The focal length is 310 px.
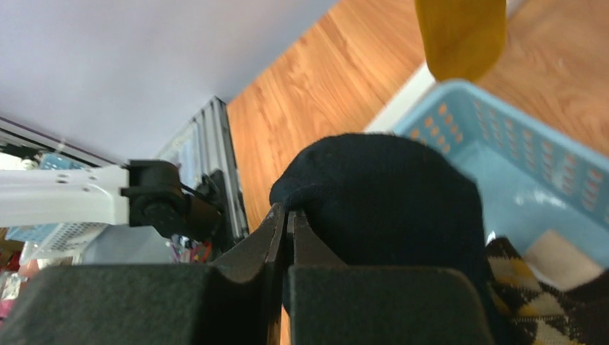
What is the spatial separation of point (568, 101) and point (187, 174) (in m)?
0.585

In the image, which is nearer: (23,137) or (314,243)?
(314,243)

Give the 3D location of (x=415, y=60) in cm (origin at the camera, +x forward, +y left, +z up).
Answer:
(38.7, -13.9, 14.0)

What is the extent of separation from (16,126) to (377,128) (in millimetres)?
680

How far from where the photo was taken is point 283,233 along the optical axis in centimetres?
10.4

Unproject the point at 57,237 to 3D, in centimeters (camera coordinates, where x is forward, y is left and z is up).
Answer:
(69.9, 56.5, -14.9)

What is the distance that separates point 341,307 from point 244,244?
66mm

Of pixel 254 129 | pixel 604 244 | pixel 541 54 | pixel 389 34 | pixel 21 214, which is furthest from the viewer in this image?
pixel 254 129

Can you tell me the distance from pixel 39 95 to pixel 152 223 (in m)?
0.411

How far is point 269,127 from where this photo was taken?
1.698ft

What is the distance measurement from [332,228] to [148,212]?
32.3 centimetres

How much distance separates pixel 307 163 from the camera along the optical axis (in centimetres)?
15.6

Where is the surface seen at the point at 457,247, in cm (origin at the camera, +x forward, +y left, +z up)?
(15.7, -7.7, -3.8)

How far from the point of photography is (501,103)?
0.703 feet

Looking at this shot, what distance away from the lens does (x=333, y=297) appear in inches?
1.24

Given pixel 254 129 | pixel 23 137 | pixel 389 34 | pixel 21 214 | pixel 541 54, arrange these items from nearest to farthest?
pixel 541 54 → pixel 21 214 → pixel 389 34 → pixel 254 129 → pixel 23 137

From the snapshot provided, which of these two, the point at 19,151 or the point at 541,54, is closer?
the point at 541,54

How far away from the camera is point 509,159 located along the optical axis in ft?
0.881

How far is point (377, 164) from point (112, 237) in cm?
77.2

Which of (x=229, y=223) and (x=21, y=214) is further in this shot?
(x=229, y=223)

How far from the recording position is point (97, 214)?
36.8cm

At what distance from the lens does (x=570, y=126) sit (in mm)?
258

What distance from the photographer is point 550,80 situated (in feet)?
0.924
